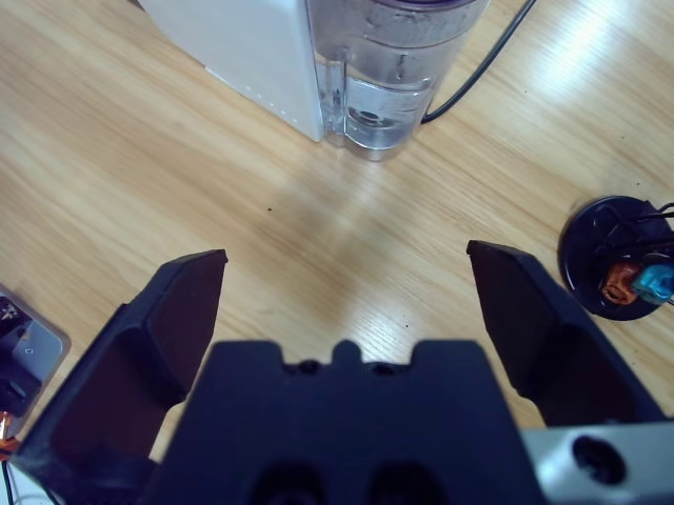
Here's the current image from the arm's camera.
**Question:** The black round stand at (621, 258) nearer to the lens than the point at (404, 99)?
**Answer:** Nope

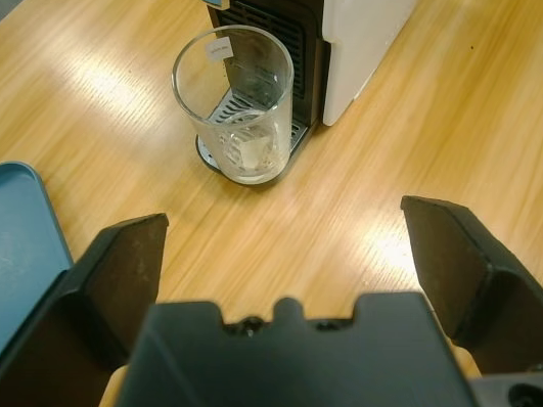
**Question:** The white coffee machine at (361, 23) nearer to the lens than the point at (138, 127)?
**Answer:** Yep

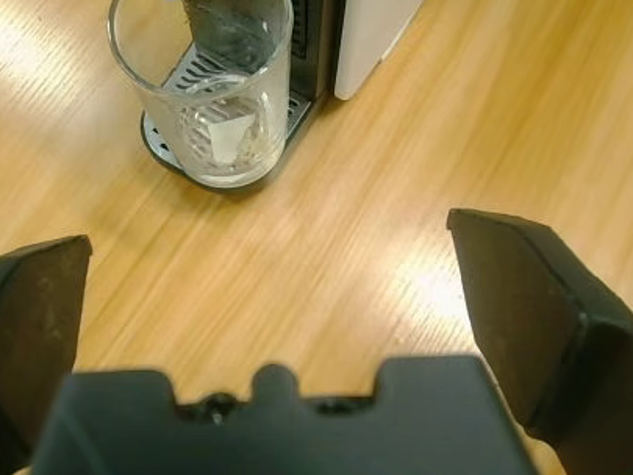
**Question:** The point at (572, 25) nearer to the lens than the point at (127, 253)?
**Answer:** Nope

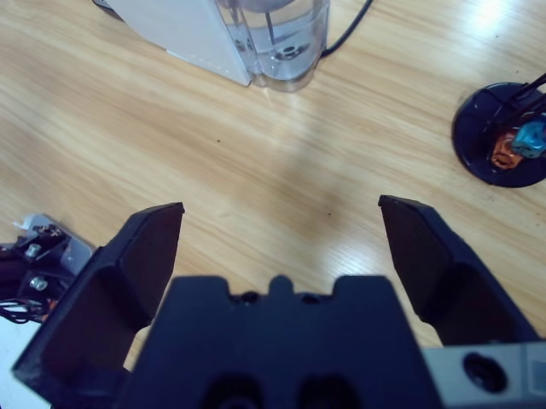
**Question:** The point at (107, 264) nearer to the lens than the black capsule stand at (472, 135)?
**Answer:** Yep

